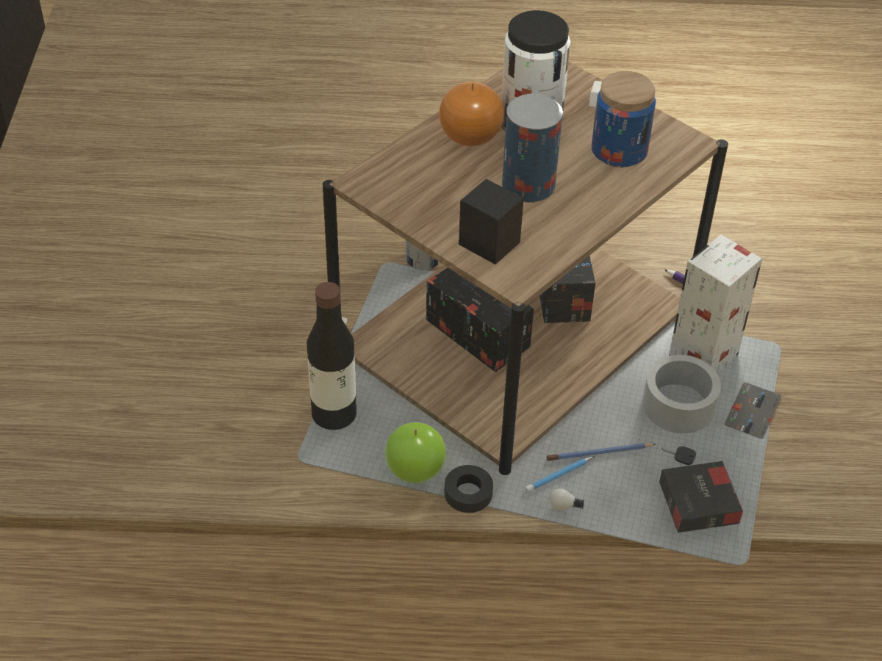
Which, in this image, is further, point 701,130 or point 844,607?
point 844,607

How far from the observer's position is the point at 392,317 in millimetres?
2026

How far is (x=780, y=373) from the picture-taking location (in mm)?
1984

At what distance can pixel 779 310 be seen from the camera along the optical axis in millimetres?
2068

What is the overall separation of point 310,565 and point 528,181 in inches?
53.79

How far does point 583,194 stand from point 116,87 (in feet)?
3.22

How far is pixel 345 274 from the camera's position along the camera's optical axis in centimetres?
210.2

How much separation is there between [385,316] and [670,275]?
1.401 ft

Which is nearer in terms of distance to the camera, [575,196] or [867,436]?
[575,196]

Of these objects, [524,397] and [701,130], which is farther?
[701,130]

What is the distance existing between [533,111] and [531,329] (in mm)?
379

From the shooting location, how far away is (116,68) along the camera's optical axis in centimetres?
243.4

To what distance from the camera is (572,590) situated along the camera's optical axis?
284.3 cm

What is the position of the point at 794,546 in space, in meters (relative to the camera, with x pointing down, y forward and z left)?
(0.272, 1.800, -0.444)

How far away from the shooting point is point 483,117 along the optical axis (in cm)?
177.9

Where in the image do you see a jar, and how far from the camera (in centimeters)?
[535,57], 173.8 centimeters

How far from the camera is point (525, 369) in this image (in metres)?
1.96

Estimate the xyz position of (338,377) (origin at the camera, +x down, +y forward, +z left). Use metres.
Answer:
(0.060, 1.824, 0.130)
